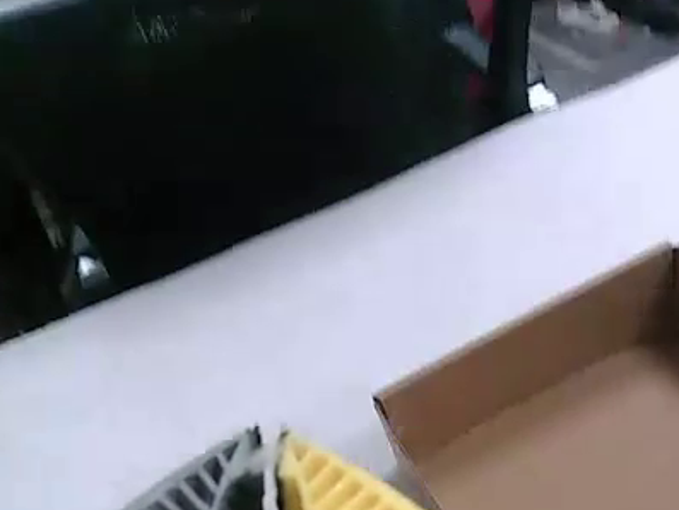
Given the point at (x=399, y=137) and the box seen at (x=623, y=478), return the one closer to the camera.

the box seen at (x=623, y=478)

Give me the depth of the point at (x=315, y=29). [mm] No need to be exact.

~601 mm

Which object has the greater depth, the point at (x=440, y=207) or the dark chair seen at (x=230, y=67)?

the dark chair seen at (x=230, y=67)

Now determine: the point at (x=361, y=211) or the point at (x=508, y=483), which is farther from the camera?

the point at (x=361, y=211)

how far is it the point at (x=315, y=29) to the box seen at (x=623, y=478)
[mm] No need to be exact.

~406 mm

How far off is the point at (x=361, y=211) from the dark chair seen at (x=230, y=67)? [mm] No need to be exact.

~164 mm

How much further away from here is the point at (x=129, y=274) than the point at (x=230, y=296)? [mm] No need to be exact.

~263 mm

